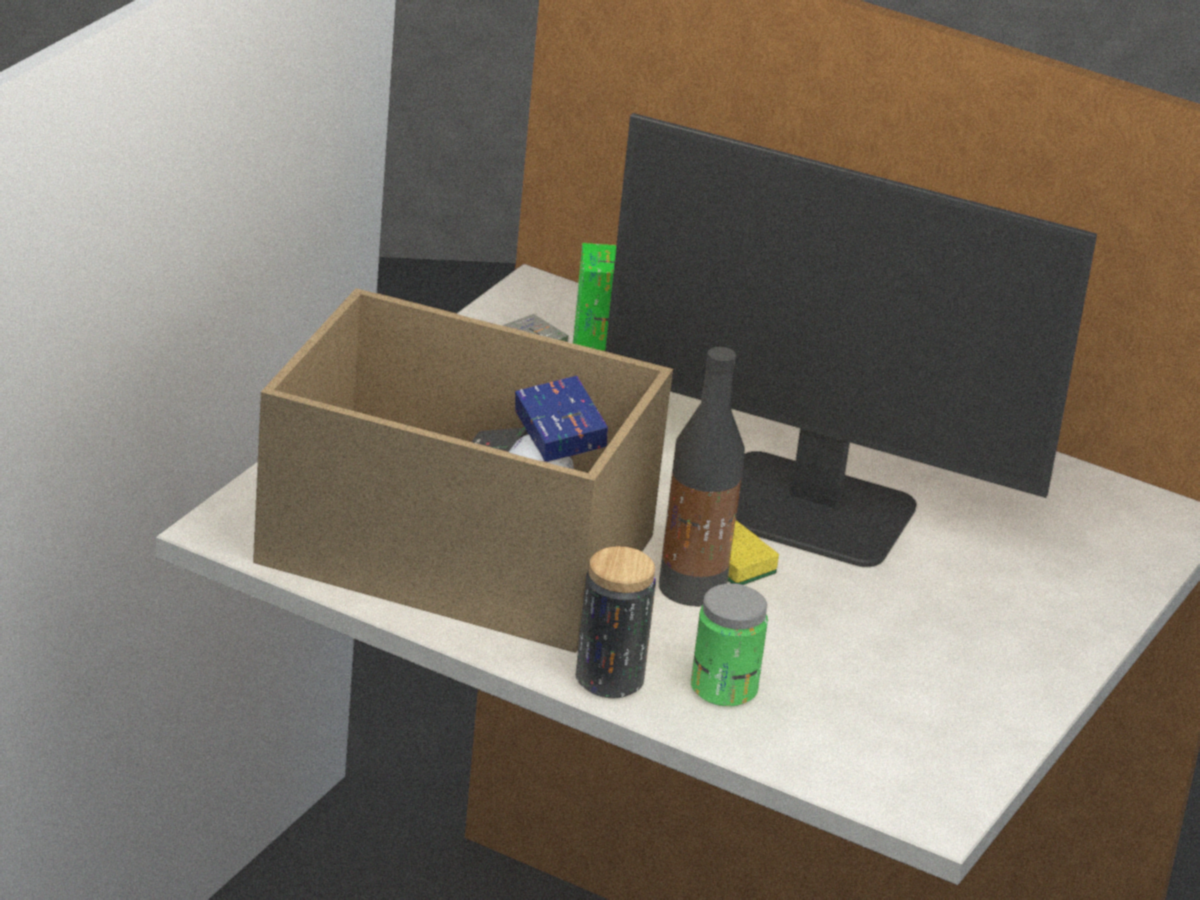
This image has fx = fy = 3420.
> Tell me the distance between the camera and the bottle at [703, 491]. Tell me briefly.
Close to 3.70 m.
> In this picture, how far from the camera is the point at [424, 453]? Tell me briefly.
About 3.62 m from the camera.
> What distance is there between the box at [561, 419] and the bottle at [703, 491]? Tell me briefly.
Around 0.17 m, point to point.
> Say which is more distant from the camera: the point at [738, 113] or the jar at [616, 622]. Answer in a sentence.
It would be the point at [738, 113].
> Depth of the box at [561, 419] from the viewer? Answer in a sentence.
The camera is 3.73 m from the box at [561, 419].
